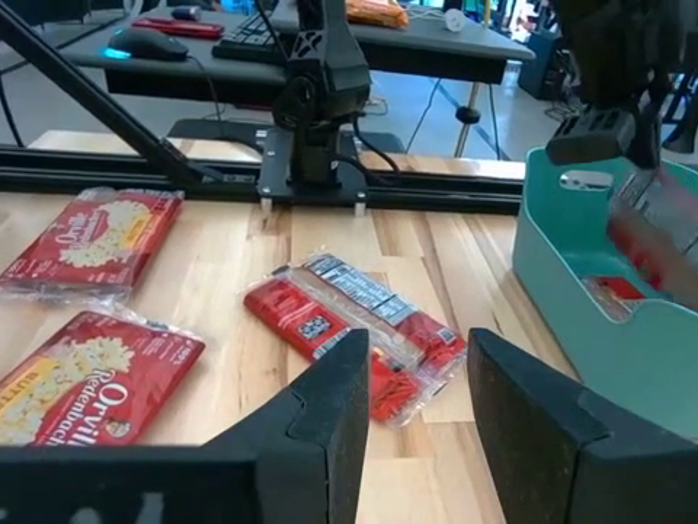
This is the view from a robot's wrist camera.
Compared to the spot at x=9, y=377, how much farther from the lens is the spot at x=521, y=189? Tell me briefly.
30.8 centimetres farther.
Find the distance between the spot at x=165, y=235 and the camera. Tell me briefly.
47.7 centimetres from the camera.
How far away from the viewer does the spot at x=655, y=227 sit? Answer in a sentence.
The camera is 39.5 centimetres from the spot at x=655, y=227.
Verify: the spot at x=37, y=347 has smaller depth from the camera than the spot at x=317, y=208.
yes
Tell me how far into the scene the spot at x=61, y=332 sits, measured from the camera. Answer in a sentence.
The spot at x=61, y=332 sits about 34.2 centimetres away.
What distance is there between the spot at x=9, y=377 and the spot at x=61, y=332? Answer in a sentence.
I get 4.4 centimetres.
